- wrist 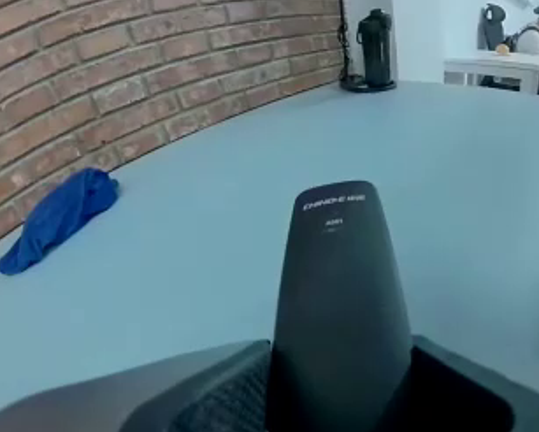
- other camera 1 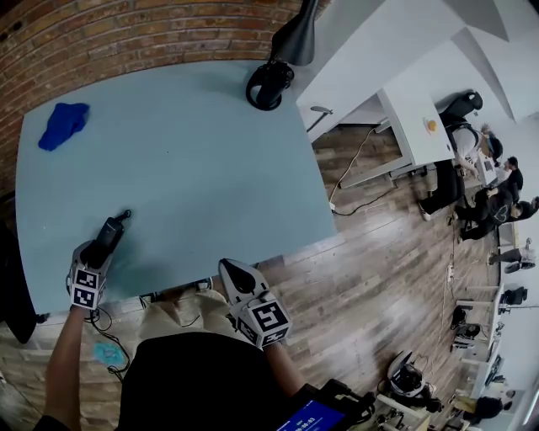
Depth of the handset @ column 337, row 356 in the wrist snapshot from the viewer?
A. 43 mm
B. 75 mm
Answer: B. 75 mm
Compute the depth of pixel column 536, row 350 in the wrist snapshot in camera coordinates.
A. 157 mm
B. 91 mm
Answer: B. 91 mm
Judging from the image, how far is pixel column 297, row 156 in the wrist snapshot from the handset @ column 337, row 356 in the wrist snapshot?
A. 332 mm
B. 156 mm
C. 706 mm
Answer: A. 332 mm
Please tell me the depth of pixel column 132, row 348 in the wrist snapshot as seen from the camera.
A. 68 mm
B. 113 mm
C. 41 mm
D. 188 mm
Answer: D. 188 mm
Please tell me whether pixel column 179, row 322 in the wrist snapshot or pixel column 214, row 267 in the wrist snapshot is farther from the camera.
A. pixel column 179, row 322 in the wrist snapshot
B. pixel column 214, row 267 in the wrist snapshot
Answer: B. pixel column 214, row 267 in the wrist snapshot
